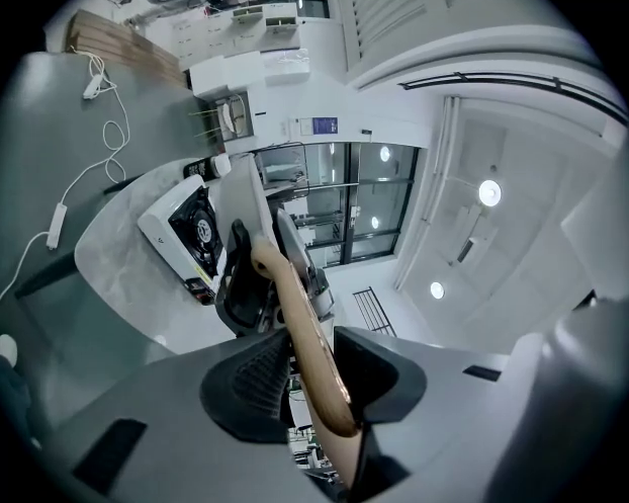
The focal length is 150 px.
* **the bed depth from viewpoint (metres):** Not found
* **white stove position in the image:** x=178, y=233
* **greater camera distance (point x=305, y=132, point x=382, y=289):** point x=382, y=289
